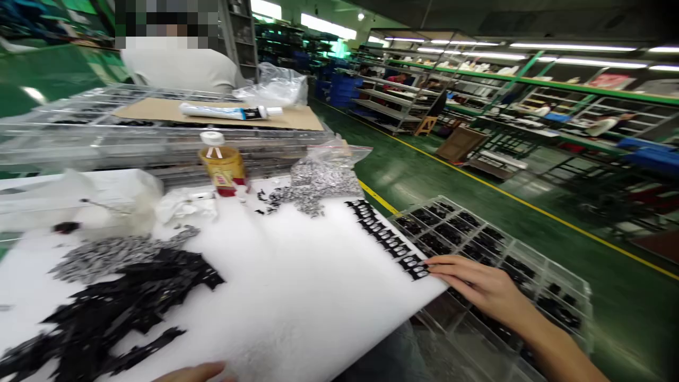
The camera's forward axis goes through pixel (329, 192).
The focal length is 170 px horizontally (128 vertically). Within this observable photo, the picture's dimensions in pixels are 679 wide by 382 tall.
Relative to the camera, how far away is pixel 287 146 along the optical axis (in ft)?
1.41

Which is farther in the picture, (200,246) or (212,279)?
(200,246)

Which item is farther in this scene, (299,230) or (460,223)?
(460,223)

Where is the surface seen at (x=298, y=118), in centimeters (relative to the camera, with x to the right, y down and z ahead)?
(-8.5, -26.7, 45.9)

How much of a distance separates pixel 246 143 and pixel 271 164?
9.2 centimetres

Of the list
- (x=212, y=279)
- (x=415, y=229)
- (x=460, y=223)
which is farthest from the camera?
(x=460, y=223)

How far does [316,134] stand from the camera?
431 millimetres

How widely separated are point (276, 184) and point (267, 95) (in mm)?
342

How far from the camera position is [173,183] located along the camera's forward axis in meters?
0.38

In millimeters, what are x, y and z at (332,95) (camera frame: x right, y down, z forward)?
(80, -3018, 3963)

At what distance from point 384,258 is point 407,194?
5.405ft

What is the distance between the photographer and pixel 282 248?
30.2 cm

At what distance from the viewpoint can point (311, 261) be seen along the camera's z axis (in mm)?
289

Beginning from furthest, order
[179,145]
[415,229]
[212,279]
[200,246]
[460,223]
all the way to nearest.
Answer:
[460,223] > [415,229] > [179,145] > [200,246] > [212,279]

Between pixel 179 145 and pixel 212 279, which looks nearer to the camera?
pixel 212 279

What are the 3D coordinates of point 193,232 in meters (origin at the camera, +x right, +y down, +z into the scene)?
(-0.237, 0.093, 0.293)

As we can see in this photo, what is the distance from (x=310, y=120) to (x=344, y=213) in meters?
0.34

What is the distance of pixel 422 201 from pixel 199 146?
72.13 inches

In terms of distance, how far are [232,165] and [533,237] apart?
283.4cm

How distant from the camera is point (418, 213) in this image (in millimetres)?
696

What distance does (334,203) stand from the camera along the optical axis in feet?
1.35

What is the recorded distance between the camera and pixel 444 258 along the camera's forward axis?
0.30 meters

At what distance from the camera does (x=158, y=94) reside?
511mm
